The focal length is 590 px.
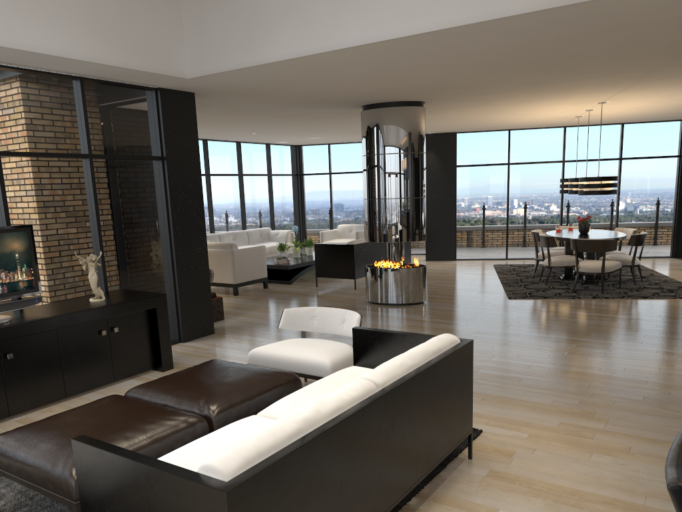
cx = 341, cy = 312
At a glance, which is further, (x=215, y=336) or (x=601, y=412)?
(x=215, y=336)

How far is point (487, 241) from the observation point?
12887 mm

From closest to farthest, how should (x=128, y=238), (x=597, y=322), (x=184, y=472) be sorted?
1. (x=184, y=472)
2. (x=128, y=238)
3. (x=597, y=322)

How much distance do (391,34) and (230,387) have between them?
114 inches

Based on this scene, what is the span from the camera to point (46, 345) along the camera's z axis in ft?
15.4

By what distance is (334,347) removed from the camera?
451 centimetres

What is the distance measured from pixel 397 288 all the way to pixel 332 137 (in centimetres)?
557

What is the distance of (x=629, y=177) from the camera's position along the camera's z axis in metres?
12.0

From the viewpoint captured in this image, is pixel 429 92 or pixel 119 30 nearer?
pixel 119 30

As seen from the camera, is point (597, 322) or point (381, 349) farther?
point (597, 322)

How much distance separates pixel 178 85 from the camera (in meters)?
6.04

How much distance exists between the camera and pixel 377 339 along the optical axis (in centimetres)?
374

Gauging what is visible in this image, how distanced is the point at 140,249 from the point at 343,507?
15.1ft

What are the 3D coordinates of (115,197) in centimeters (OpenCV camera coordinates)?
(-226, -115, 588)

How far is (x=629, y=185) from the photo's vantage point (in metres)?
12.1

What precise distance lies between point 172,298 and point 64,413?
3397 millimetres

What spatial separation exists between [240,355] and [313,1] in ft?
11.0

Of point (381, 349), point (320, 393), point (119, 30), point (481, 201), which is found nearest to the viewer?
point (320, 393)

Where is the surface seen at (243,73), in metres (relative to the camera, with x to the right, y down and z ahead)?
(-0.92, -2.25, 5.53)

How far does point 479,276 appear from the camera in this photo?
35.1 ft

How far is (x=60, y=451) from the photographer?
110 inches

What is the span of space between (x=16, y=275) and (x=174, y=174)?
222 centimetres

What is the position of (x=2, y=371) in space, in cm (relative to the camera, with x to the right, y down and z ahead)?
(-254, 44, 441)
